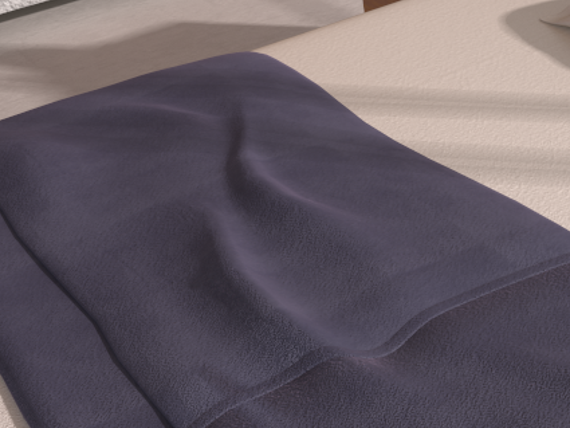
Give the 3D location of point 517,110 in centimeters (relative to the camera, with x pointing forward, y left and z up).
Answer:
(237, -47, 21)

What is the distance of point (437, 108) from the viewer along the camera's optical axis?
8.00 ft

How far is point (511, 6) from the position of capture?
2.89m

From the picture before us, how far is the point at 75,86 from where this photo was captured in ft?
14.3

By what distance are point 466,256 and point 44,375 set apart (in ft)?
2.18

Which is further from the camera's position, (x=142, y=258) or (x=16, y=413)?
(x=142, y=258)

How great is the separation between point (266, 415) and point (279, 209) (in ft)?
1.69

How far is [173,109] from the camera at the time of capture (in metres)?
2.54

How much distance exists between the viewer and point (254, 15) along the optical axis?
4768 mm

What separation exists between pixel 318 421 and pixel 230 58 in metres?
1.37

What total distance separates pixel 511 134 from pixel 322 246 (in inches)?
21.4

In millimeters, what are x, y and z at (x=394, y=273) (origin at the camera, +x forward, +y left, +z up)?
(1860, -172, -92)

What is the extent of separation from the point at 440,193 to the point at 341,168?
22 centimetres

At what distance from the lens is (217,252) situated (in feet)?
6.37

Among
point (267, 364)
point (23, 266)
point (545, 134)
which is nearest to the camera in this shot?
point (267, 364)

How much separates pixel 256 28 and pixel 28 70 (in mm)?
872

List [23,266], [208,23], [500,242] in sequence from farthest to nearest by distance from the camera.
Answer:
[208,23]
[23,266]
[500,242]

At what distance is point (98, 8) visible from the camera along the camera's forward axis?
5112mm

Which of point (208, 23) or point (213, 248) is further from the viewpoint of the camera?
point (208, 23)

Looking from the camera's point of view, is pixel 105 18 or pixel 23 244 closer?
pixel 23 244

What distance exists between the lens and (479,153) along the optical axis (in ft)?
7.34

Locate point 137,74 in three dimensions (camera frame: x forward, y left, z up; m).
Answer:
(4.39, 0.54, 0.51)

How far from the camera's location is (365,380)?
1624 mm
